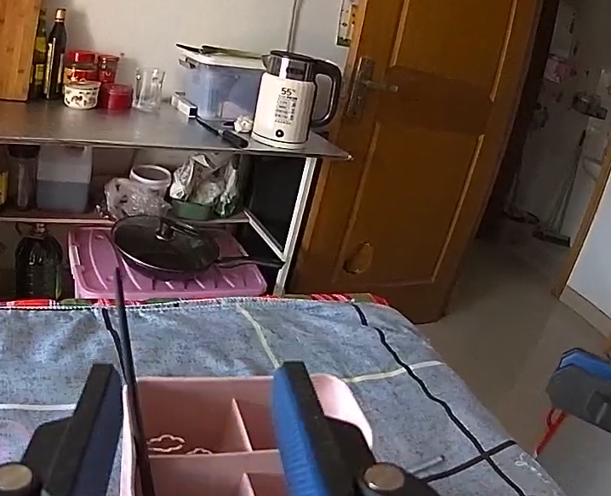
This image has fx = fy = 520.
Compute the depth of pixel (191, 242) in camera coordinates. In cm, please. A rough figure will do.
143 cm
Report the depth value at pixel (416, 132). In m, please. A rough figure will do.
1.66 m
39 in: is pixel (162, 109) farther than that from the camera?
yes
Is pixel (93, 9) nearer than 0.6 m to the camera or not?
no
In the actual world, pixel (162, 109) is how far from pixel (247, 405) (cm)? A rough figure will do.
130 cm
